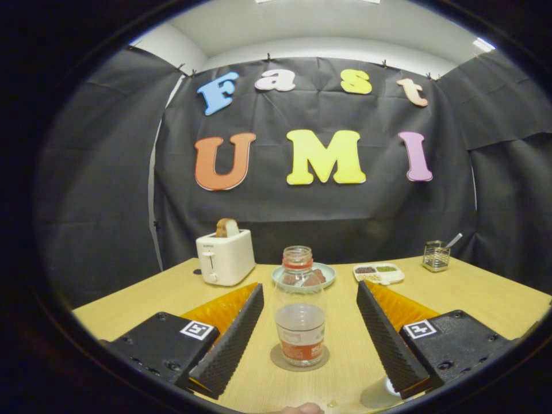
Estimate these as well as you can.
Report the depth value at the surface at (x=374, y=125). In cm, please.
75.7

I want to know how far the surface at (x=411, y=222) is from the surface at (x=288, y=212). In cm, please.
56.4

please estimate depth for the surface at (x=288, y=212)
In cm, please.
76.3

